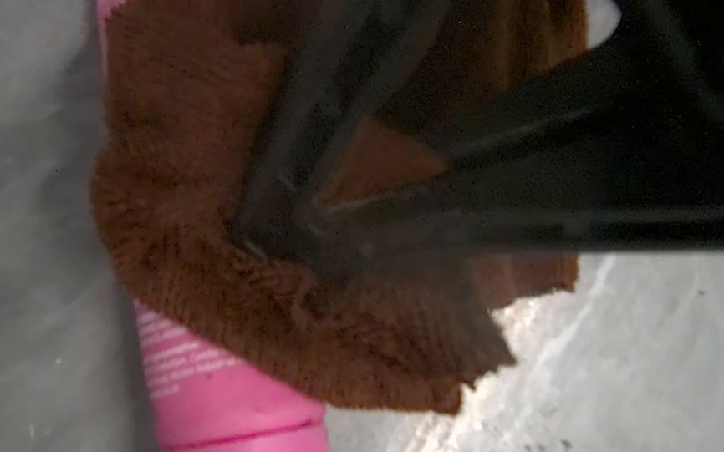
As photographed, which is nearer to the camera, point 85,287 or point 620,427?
point 85,287

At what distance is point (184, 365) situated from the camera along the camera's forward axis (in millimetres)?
89

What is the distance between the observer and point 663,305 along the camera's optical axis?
0.457ft

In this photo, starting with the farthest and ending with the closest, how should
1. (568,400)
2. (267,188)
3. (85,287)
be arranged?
(568,400), (85,287), (267,188)

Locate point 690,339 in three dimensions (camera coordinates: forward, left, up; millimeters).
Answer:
(139, -72, -24)

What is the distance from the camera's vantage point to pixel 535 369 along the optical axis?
0.128 meters

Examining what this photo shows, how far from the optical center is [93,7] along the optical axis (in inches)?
4.64

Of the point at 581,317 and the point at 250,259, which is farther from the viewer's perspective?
the point at 581,317

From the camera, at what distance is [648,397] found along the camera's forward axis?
5.26 inches

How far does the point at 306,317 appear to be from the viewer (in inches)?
3.66

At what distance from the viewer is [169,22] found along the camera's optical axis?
93 millimetres

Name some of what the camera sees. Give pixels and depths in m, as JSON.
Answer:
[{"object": "brown cloth", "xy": [230, 264], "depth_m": 0.092}]

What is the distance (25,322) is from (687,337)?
0.143 m

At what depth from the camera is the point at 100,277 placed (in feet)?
0.352

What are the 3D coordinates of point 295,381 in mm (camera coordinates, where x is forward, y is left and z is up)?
(93, 12, -24)

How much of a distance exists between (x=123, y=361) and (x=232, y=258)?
35 millimetres
